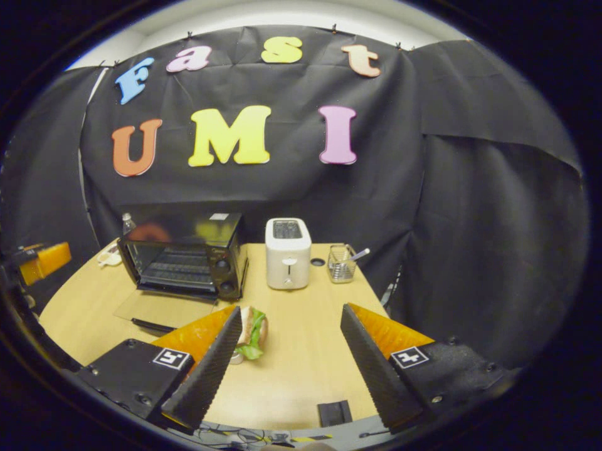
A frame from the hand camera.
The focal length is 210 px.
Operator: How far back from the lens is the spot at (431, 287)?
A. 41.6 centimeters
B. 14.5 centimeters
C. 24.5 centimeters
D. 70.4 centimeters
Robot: D
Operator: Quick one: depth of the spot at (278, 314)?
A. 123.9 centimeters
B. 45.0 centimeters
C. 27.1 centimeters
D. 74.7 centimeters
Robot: B
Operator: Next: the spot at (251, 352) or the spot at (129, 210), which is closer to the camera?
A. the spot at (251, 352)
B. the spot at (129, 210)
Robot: A
